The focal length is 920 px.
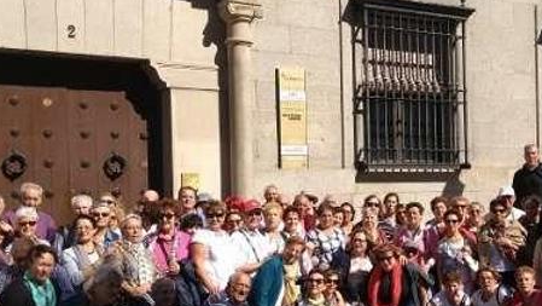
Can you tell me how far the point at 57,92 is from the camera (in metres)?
10.6

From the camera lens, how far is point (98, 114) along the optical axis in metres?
10.9

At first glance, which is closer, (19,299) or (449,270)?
(19,299)

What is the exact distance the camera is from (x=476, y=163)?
42.9 feet

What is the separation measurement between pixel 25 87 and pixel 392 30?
4947mm

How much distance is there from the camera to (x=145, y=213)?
8631 mm

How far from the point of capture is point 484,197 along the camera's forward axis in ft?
43.0

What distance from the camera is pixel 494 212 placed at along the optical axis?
9578mm

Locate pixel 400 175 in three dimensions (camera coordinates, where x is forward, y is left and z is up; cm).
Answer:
(1234, -175, -31)

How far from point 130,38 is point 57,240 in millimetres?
3381

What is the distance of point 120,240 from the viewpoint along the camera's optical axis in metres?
7.52

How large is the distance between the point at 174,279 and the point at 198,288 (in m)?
0.24

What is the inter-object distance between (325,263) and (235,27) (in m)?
3.50

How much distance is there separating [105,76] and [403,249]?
13.6 feet

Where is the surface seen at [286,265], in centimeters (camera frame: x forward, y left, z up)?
(826, -14, -101)

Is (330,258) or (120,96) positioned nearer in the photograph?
(330,258)

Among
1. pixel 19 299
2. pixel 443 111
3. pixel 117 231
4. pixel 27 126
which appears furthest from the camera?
pixel 443 111

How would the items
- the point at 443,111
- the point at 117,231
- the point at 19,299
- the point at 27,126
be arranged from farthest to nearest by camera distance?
1. the point at 443,111
2. the point at 27,126
3. the point at 117,231
4. the point at 19,299

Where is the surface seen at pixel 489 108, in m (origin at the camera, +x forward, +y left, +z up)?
(13.25, -3.20, 0.66)

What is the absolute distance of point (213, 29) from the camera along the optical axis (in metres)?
11.2

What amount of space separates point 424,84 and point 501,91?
1.40m

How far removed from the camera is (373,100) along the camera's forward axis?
1225 cm
